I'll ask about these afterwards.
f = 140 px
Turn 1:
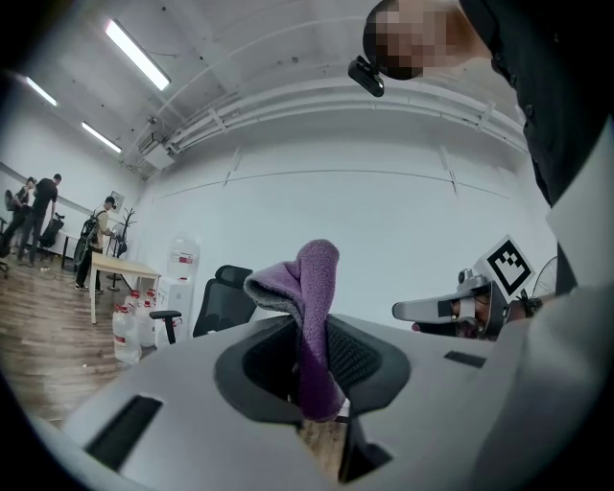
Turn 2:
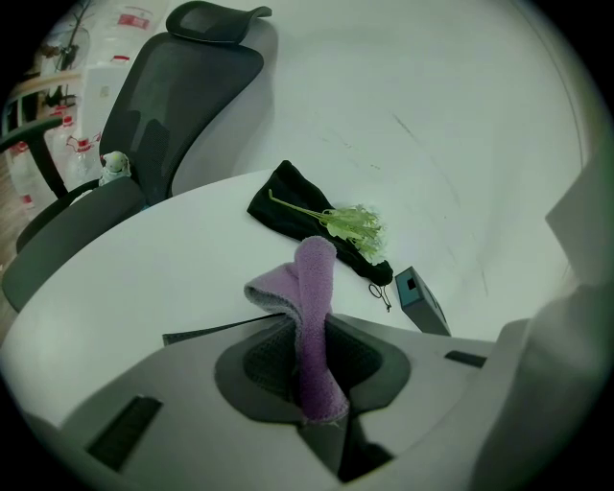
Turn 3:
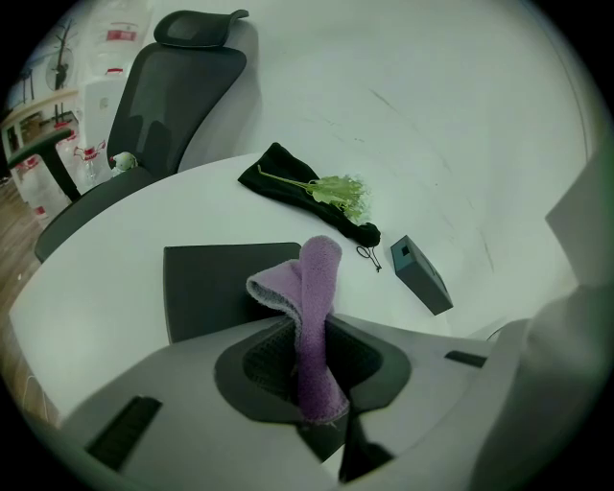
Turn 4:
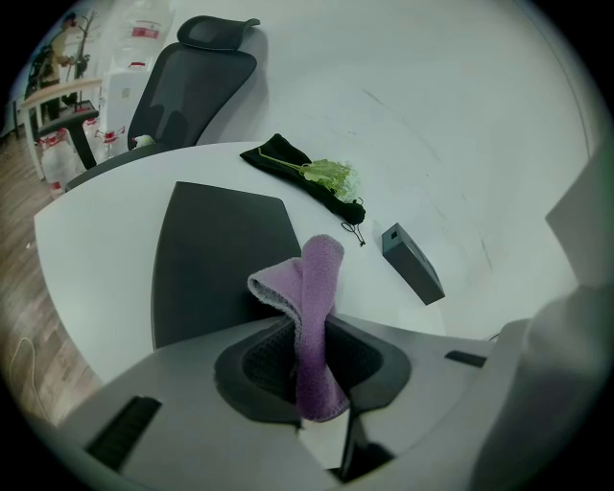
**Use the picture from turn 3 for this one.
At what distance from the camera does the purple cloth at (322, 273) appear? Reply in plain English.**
Its depth is about 0.10 m.

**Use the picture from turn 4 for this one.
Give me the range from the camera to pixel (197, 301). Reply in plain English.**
Pixel (197, 301) sits about 0.09 m away.

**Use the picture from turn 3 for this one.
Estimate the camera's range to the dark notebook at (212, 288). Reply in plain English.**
About 0.11 m from the camera.

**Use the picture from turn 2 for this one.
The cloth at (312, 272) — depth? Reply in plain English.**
0.11 m, roughly.

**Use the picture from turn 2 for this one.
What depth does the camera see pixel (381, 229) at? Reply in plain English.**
Depth: 0.29 m.

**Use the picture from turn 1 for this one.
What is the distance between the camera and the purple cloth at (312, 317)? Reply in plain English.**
Estimated at 0.09 m.

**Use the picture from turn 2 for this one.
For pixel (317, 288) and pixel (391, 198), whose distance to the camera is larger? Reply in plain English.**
Pixel (391, 198) is more distant.

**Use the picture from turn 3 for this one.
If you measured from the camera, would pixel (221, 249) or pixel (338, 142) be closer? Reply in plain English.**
The closer one is pixel (221, 249).

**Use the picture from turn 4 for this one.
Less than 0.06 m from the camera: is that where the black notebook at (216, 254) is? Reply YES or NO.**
NO

